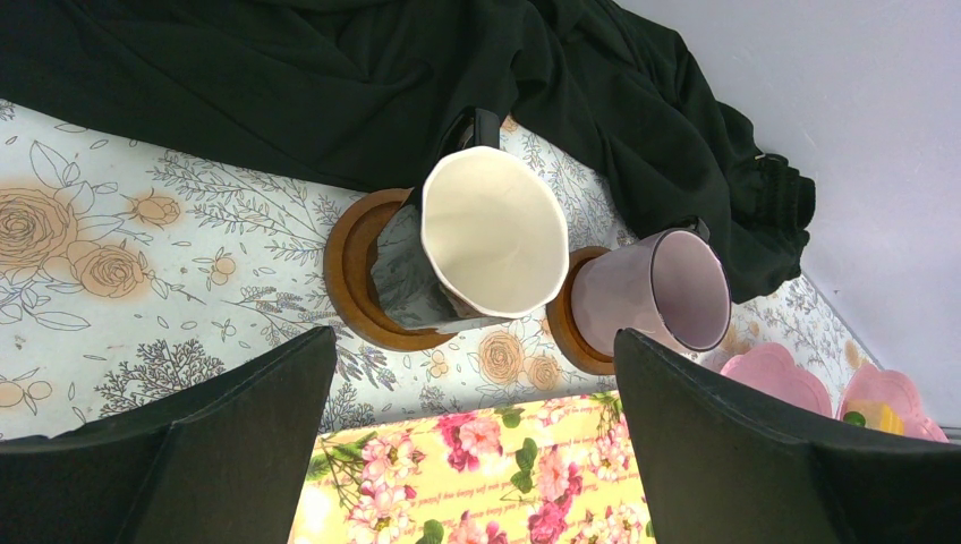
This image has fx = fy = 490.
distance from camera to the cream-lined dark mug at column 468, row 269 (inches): 12.3
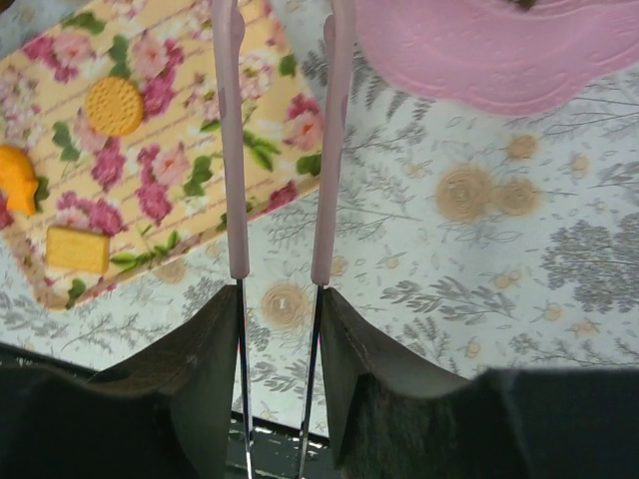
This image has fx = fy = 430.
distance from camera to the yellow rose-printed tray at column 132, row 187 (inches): 14.6
